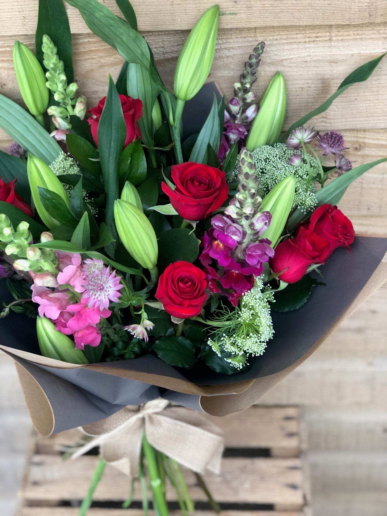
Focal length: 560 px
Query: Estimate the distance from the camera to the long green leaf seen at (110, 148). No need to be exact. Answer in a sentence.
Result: In this image, the depth of the long green leaf seen at (110, 148) is roughly 506 mm.
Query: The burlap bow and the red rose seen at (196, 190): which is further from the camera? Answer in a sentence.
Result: Ranking the burlap bow and the red rose seen at (196, 190) by depth, the farther comes out as the burlap bow.
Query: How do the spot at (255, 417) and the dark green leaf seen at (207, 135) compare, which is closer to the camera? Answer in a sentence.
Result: In the comparison between the spot at (255, 417) and the dark green leaf seen at (207, 135), the closer to the camera is the dark green leaf seen at (207, 135).
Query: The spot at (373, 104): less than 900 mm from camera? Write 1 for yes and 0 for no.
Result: 1
